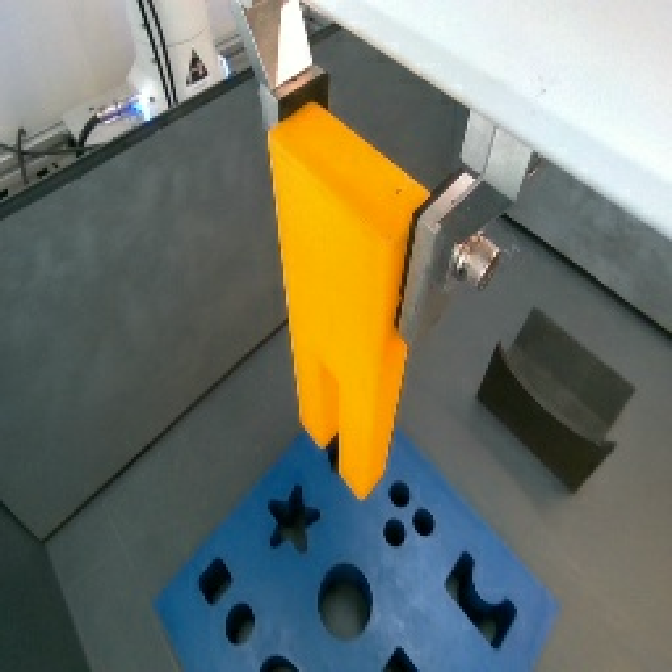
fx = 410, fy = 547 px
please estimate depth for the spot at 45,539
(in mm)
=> 394 mm
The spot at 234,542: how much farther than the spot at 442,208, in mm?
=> 240 mm
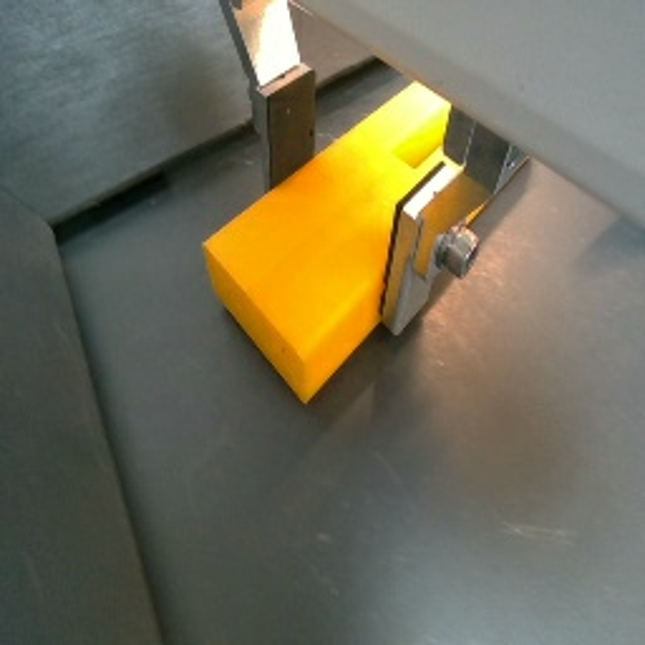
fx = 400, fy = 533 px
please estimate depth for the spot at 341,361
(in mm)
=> 129 mm
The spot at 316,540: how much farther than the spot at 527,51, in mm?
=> 55 mm
